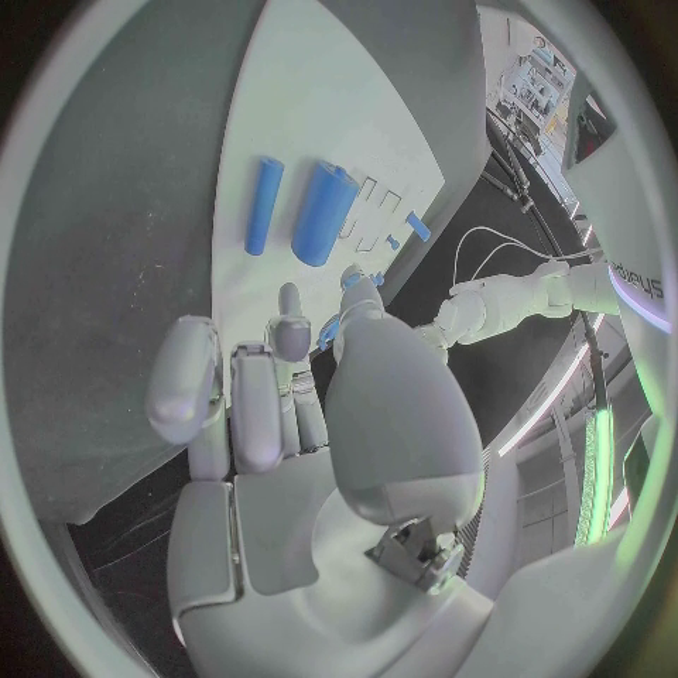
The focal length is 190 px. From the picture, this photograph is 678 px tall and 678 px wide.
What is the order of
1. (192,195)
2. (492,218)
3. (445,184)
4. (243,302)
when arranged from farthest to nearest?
1. (492,218)
2. (445,184)
3. (243,302)
4. (192,195)

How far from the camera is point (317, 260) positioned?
0.488ft

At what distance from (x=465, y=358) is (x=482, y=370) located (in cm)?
12.3

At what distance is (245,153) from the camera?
0.079 m

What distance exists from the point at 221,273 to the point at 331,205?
89mm

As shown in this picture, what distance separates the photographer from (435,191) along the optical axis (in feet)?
0.970

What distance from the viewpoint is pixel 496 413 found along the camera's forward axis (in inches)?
34.76

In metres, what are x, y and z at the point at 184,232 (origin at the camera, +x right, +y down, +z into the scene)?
(-0.088, -0.050, 0.087)

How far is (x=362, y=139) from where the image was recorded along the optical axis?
12.1cm

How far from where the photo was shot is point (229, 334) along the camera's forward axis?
180 millimetres

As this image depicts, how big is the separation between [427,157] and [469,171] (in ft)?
1.092

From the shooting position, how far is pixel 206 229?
9.8 centimetres

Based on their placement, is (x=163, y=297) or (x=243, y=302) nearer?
(x=163, y=297)

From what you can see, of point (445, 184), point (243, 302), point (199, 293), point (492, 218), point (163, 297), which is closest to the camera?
point (163, 297)

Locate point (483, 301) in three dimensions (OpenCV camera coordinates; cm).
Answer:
(32.5, -6.3, 32.9)

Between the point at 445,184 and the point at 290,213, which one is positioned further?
the point at 445,184

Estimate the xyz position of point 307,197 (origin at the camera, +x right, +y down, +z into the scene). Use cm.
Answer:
(-1.8, -8.4, 12.6)

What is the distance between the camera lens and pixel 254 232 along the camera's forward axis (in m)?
0.106

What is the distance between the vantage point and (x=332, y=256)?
0.216m

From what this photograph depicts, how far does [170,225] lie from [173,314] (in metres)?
0.060

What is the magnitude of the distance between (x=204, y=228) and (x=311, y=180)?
0.079 meters

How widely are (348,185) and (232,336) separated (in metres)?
0.160

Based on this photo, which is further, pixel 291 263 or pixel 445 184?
pixel 445 184
